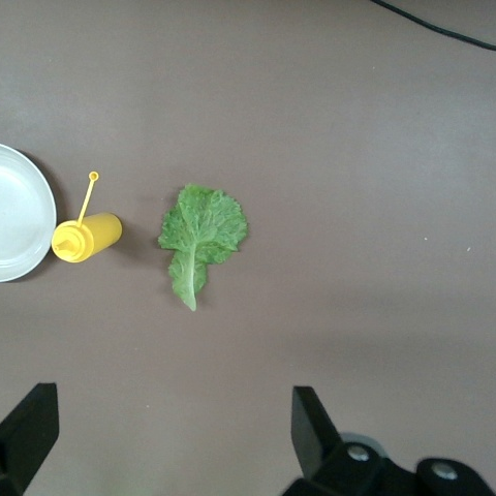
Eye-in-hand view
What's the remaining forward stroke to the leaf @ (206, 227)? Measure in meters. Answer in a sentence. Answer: In the pointing direction, the distance still to close between the jaws and the leaf @ (206, 227) is 0.404 meters.
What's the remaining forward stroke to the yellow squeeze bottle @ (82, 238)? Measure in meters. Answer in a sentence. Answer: In the pointing direction, the distance still to close between the jaws and the yellow squeeze bottle @ (82, 238) is 0.279 meters.
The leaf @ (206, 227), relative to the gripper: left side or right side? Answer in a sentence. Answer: To center on the leaf @ (206, 227), the arm must translate right.
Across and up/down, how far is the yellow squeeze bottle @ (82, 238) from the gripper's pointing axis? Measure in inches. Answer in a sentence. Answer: To center the yellow squeeze bottle @ (82, 238) on the tool axis, the gripper moves 4.8 inches left and 1.6 inches up.
